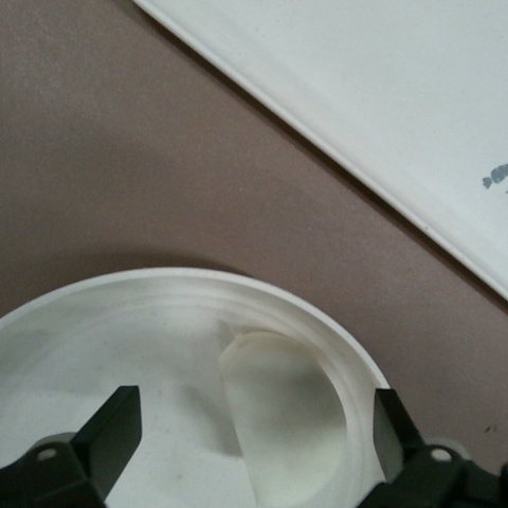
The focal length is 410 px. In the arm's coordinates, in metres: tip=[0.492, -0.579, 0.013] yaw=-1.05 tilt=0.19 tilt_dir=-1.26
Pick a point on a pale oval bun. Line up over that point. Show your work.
Pale oval bun: at (290, 423)
Going straight down, the gripper lands at: (256, 413)
Gap right in the image ~ 0.013 m
Gap up in the image ~ -0.005 m
Image right, in the arm's axes = (cos(yaw), sin(yaw)) = (cos(-1.05), sin(-1.05)) = (0.498, -0.867)
Image up, in the arm's axes = (-sin(yaw), cos(yaw)) = (0.867, 0.498)
Move = gap right * image right + gap up * image up = 0.013 * (0.498, -0.867) + (-0.005) * (0.867, 0.498) = (0.002, -0.014) m
New position = tip + move = (0.492, -0.579) + (0.002, -0.014) = (0.494, -0.593) m
Length of the move = sqrt(0.002**2 + (-0.014)**2) = 0.014 m
Lined up already (within 0.02 m)? 0.014 < 0.02, so yes
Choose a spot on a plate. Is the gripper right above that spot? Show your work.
Plate: at (100, 339)
Going straight down, the gripper lands at: (256, 413)
Gap right in the image ~ -0.060 m
Gap up in the image ~ 0.031 m
Image right, in the arm's axes = (cos(yaw), sin(yaw)) = (cos(-1.05), sin(-1.05)) = (0.498, -0.867)
Image up, in the arm's axes = (-sin(yaw), cos(yaw)) = (0.867, 0.498)
Move = gap right * image right + gap up * image up = -0.060 * (0.498, -0.867) + 0.031 * (0.867, 0.498) = (-0.003, 0.067) m
New position = tip + move = (0.492, -0.579) + (-0.003, 0.067) = (0.489, -0.512) m
Length of the move = sqrt((-0.003)**2 + 0.067**2) = 0.067 m
Lined up (within 0.02 m)? 0.067 >= 0.02, so no
